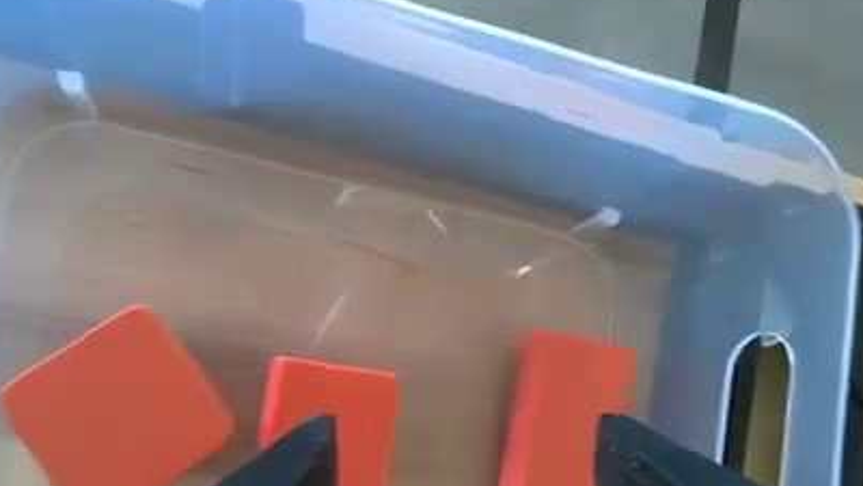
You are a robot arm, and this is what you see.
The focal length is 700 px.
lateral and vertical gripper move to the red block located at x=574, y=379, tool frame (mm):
right: 37, down: 29
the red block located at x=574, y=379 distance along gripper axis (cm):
8.5
